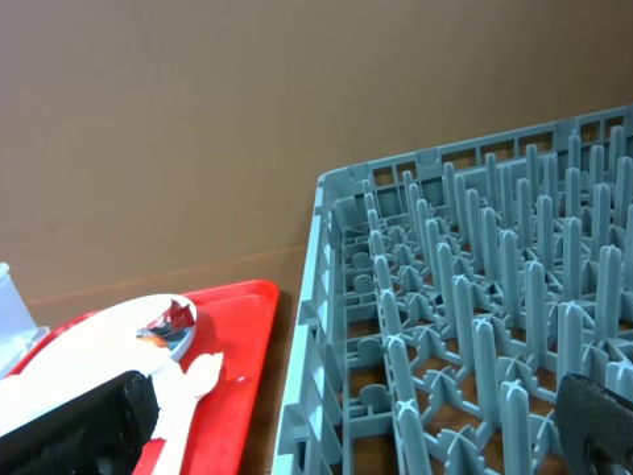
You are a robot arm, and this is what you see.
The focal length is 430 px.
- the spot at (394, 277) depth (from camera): 45.2 cm
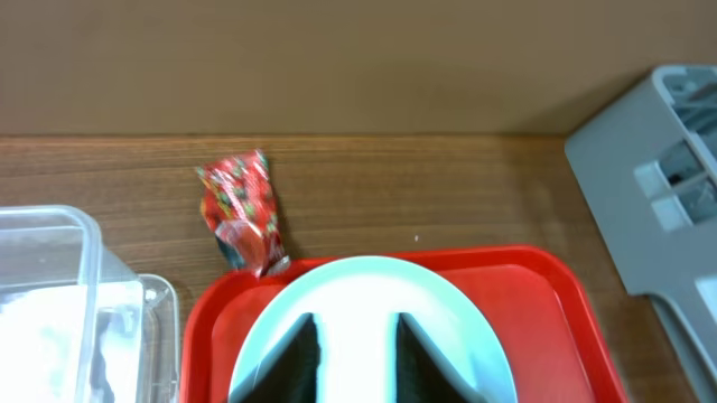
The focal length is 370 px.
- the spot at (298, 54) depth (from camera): 25.1 cm
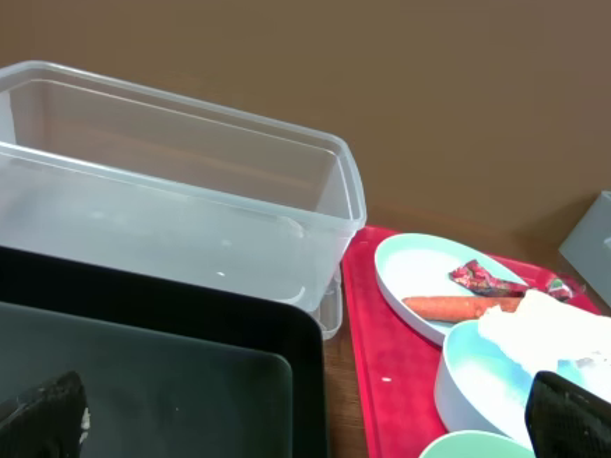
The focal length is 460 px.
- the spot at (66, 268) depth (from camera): 30.1 cm
